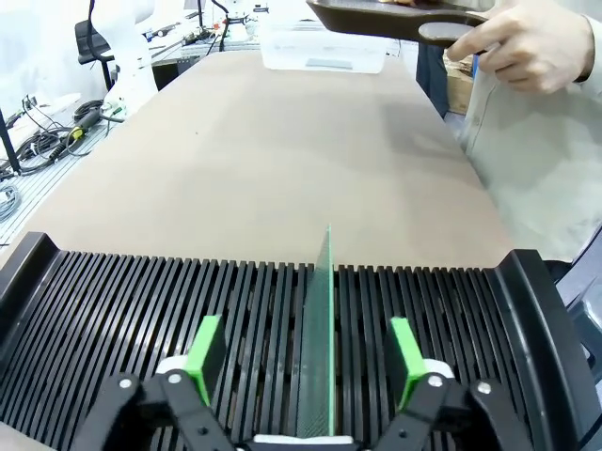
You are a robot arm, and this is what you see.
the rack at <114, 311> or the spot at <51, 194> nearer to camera the rack at <114, 311>
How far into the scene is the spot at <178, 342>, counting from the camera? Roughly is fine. 21 centimeters
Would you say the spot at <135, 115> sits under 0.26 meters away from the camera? no
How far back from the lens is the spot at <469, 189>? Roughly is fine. 39 centimeters
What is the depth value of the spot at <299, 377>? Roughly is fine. 20 centimeters
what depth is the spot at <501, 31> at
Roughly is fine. 20 centimeters
